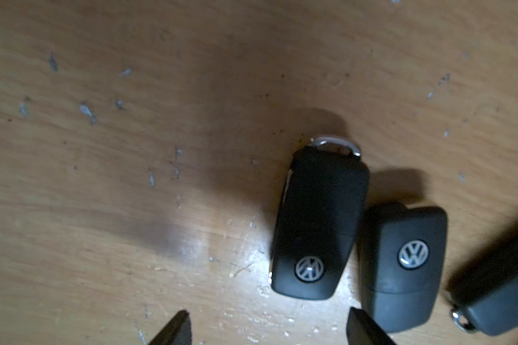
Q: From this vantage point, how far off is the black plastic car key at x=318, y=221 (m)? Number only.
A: 0.088
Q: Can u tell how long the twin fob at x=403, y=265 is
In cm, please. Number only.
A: 6.1
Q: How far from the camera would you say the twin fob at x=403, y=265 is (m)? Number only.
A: 0.096
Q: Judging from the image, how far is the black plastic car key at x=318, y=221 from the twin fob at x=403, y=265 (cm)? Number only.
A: 4.4
